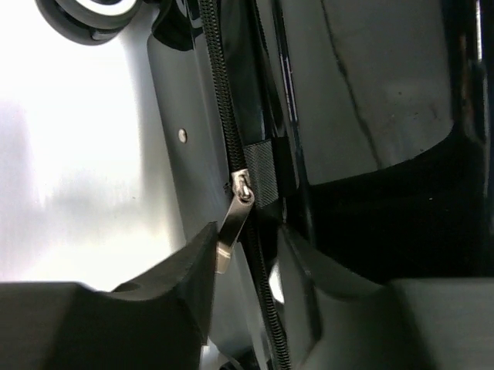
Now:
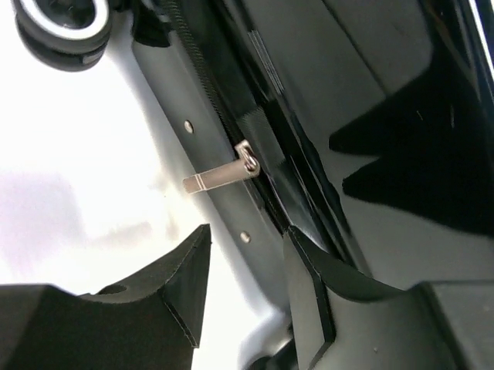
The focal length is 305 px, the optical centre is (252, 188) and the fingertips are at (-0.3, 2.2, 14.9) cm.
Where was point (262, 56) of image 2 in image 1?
[286, 86]
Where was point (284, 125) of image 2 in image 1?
[287, 163]
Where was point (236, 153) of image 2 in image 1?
[231, 179]
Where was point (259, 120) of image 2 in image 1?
[265, 153]
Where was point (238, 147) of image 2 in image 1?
[236, 174]
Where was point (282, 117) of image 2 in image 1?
[289, 155]
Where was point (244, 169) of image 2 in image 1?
[236, 198]
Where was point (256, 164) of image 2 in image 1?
[251, 196]
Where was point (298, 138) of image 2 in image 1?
[298, 179]
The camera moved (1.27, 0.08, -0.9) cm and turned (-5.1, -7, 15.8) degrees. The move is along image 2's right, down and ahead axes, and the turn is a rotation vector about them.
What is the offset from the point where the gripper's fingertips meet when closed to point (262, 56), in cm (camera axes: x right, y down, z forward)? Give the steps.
Match in image 1: (286, 86)
Lens distortion: small
Corrected for the turn = (286, 86) rotated by (5.1, 7, -15.8) degrees = (291, 42)
Parallax in x = 291 - 262 = 29 px
Pixels from centre = 291 - 252 = 39 px
Depth = (focal length · move right - pixels from centre · move ahead) / parallax = (305 · 1.27 - 39 · (-0.9)) / 29 = (387.35 - (-35.1)) / 29 = 422.45 / 29 = 14.6 cm
Right of the camera = (x - centre x) · depth / focal length = (262 - 252) · 14.6 / 305 = 0.5 cm
Down from the camera = (y - centre y) · depth / focal length = (56 - 188) · 14.6 / 305 = -6.3 cm
From the fingertips = (right, down, depth) - fingertips = (0.5, -6.3, 14.6) - (-0.3, 2.2, 14.9) = (0.8, -8.5, -0.3) cm
Would closing now pinch that exact spot? no
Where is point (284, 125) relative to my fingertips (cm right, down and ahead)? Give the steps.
Match in image 1: (287, 163)
Lens distortion: small
Corrected for the turn = (287, 163) rotated by (5.1, 7, -15.8) degrees = (313, 121)
Parallax in x = 313 - 284 = 29 px
Pixels from centre = 313 - 252 = 61 px
Depth = (focal length · move right - pixels from centre · move ahead) / parallax = (305 · 1.27 - 61 · (-0.9)) / 29 = (387.35 - (-54.9)) / 29 = 442.25 / 29 = 15.2 cm
Right of the camera = (x - centre x) · depth / focal length = (284 - 252) · 15.2 / 305 = 1.6 cm
Down from the camera = (y - centre y) · depth / focal length = (125 - 188) · 15.2 / 305 = -3.1 cm
From the fingertips = (right, down, depth) - fingertips = (1.6, -3.1, 15.2) - (-0.3, 2.2, 14.9) = (1.9, -5.3, 0.3) cm
Would closing now pinch that exact spot? no
